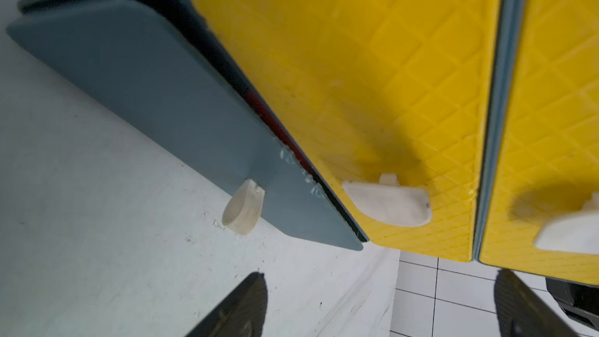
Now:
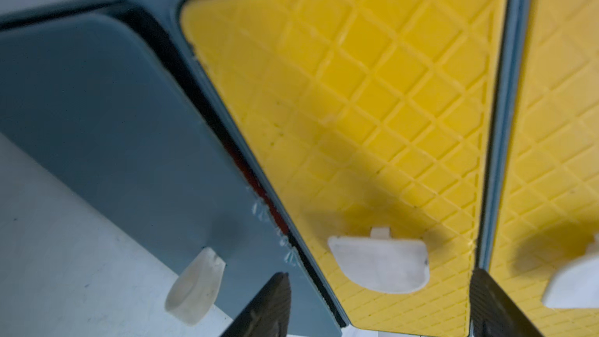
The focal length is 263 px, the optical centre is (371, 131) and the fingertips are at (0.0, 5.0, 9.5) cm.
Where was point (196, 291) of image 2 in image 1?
[244, 212]
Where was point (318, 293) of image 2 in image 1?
[341, 217]
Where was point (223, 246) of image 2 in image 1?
[261, 178]
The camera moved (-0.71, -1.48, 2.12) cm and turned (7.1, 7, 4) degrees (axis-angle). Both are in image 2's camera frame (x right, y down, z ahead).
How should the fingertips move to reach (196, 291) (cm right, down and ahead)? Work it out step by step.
Match in image 1: (244, 212)
Lens distortion: small, but non-square pixels can throw off triangulation
Depth by eye ≈ 10.2 cm
Right of the camera ≈ -6.9 cm
Down from the camera ≈ 5.9 cm
Offset = (right, down, depth) − fingertips = (-6.9, 5.9, 10.2) − (0.0, 5.0, 9.5) = (-6.9, 0.9, 0.7) cm
Between the fingers? no
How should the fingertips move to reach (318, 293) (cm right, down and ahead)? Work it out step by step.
Match in image 1: (341, 217)
Lens distortion: small, but non-square pixels can throw off triangulation
Depth by eye ≈ 12.7 cm
Right of the camera ≈ -2.6 cm
Down from the camera ≈ 7.3 cm
Offset = (right, down, depth) − fingertips = (-2.6, 7.3, 12.7) − (0.0, 5.0, 9.5) = (-2.6, 2.3, 3.2) cm
Between the fingers? no
